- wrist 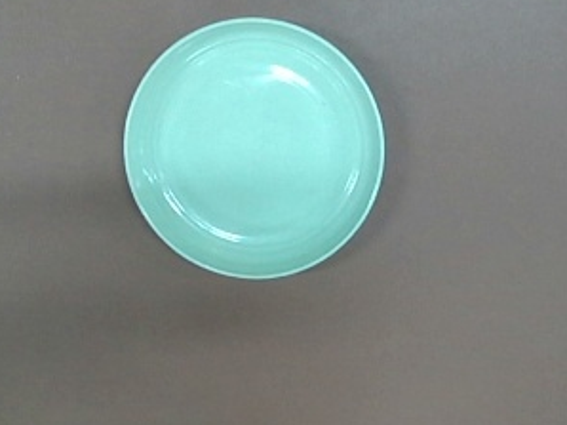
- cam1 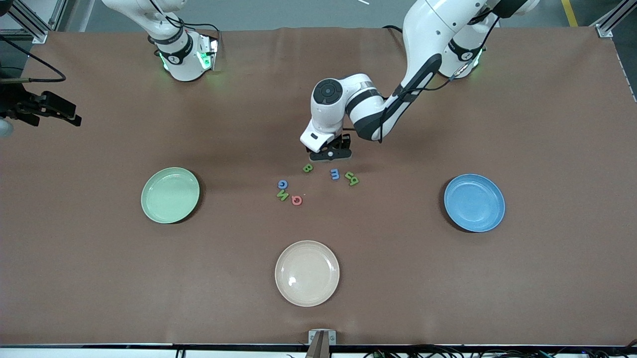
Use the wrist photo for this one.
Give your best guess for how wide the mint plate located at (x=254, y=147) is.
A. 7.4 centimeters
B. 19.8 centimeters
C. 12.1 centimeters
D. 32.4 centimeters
B. 19.8 centimeters
